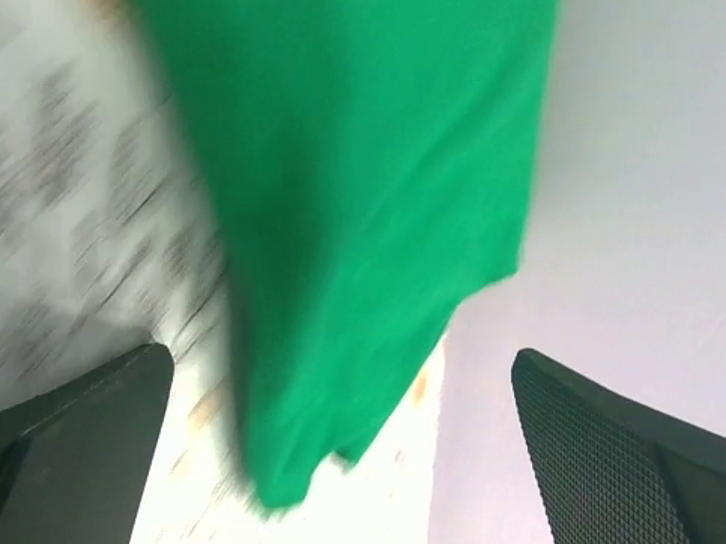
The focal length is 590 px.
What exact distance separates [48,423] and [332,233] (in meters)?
0.075

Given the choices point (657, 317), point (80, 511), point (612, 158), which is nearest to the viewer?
point (80, 511)

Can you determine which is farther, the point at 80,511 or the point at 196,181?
the point at 196,181

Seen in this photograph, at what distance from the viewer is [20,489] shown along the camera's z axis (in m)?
0.081

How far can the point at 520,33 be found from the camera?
0.215 m

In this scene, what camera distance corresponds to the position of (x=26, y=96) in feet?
0.343

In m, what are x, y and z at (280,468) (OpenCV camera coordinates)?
(-0.027, 0.064, 0.190)

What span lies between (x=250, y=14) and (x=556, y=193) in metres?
0.246

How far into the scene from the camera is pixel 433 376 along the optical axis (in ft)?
1.229

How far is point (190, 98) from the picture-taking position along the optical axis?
129mm

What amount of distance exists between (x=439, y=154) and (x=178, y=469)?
0.130 metres

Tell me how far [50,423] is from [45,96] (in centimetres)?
6.0

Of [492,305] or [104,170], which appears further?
[492,305]

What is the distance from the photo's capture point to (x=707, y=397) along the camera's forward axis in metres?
0.342

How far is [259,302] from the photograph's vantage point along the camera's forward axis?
0.150m

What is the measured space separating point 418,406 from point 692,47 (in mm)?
235

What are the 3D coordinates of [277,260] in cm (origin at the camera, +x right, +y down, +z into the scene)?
(-2.1, -0.3, 14.5)

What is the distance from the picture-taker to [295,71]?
0.127 meters

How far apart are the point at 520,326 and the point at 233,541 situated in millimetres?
234

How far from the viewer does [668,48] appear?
0.271 metres

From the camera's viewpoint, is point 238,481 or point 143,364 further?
point 238,481

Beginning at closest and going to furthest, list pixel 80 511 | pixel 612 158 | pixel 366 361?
1. pixel 80 511
2. pixel 366 361
3. pixel 612 158

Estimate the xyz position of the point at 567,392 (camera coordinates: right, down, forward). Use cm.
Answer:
(4.0, 2.4, 11.5)
